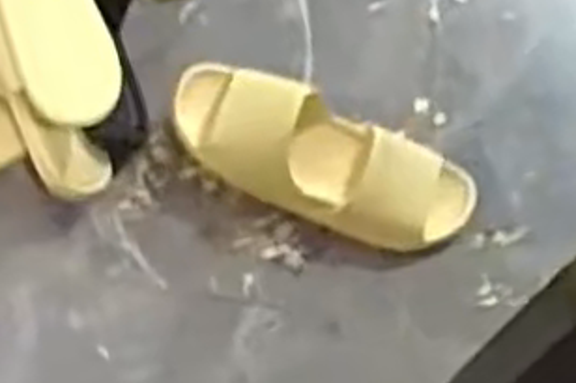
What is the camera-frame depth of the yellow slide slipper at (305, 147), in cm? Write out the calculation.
Opposite edges: (175, 92), (464, 229)
Physical size parallel to the image plane ≈ 30.7 cm
Apparent size = √((464 - 175)² + (229 - 92)²) = 320 px
Focal length ≈ 1270 px
Depth = focal length · physical size / apparent size = 1270 · 30.7 / 320 = 121.8 cm
